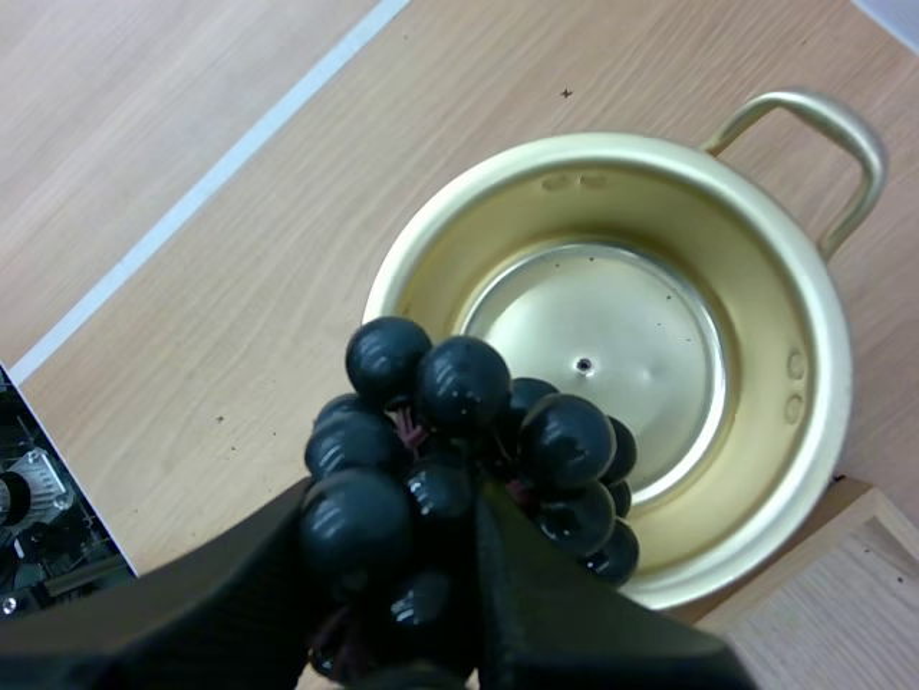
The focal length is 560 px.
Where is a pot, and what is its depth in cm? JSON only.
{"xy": [610, 308], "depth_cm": 24.4}
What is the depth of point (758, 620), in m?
0.230
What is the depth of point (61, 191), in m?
0.326
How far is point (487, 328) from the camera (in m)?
0.258
